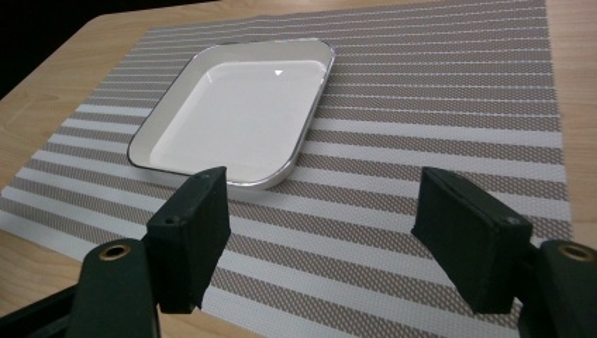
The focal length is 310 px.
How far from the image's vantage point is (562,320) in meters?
0.052

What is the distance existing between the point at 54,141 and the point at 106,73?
0.109m

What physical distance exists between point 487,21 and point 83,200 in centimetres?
36.5

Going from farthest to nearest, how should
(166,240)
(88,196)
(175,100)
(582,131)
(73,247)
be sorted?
(175,100) > (88,196) > (73,247) > (582,131) > (166,240)

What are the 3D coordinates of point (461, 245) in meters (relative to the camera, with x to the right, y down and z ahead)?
(0.042, 0.020, 0.078)

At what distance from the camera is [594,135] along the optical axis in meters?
0.168

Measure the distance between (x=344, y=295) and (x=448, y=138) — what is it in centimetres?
11.6

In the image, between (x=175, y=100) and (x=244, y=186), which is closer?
(x=244, y=186)

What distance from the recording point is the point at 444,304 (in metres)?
0.143

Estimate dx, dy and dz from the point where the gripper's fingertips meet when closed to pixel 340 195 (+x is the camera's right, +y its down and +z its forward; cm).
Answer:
(1.8, 1.0, 8.0)

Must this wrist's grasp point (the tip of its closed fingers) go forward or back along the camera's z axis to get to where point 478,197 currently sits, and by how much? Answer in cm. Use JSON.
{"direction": "back", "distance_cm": 3.5}

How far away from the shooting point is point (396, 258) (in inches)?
6.36

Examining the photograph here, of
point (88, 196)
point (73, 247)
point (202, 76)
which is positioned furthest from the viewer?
point (202, 76)

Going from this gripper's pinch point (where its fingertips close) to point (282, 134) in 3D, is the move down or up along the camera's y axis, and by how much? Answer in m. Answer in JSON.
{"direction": "up", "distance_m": 0.033}

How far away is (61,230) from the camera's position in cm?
24.7

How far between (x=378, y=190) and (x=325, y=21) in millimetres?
204

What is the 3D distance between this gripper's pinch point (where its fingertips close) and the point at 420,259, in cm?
8.2

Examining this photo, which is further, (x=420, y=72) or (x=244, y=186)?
(x=420, y=72)

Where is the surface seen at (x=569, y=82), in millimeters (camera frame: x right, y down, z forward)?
(171, -54, 191)

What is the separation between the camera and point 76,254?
22.7 centimetres

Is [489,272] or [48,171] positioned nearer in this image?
[489,272]

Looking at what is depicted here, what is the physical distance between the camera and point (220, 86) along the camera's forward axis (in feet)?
0.970

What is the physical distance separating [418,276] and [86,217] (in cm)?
25.0

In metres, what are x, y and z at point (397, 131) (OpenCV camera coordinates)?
(0.068, -0.025, 0.207)

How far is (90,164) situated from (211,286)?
0.192 meters

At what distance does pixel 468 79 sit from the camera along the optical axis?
0.706 feet

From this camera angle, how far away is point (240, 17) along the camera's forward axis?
1.209 feet
